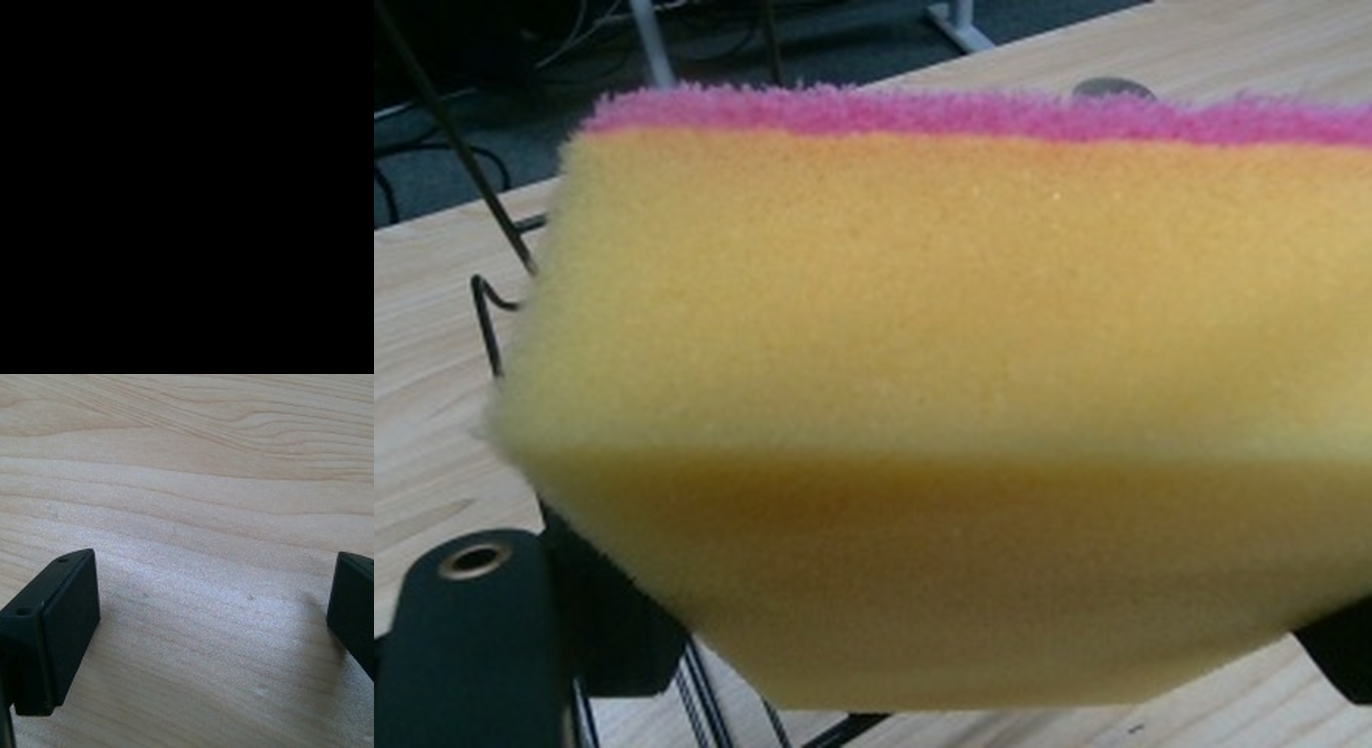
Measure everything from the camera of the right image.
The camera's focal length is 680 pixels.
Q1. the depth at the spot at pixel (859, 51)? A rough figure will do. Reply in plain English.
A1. Roughly 1.74 meters.

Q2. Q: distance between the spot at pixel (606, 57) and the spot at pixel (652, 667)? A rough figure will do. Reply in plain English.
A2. Around 2.00 meters, point to point.

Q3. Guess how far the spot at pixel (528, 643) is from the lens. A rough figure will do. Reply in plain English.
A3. The depth is 0.06 meters.

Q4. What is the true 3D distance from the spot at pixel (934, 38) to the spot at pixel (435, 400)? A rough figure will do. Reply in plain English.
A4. The distance is about 1.78 meters.

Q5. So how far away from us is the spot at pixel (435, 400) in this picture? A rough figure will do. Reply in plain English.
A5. Depth: 0.28 meters.

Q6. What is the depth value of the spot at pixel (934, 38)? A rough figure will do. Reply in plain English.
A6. I'd say 1.78 meters.

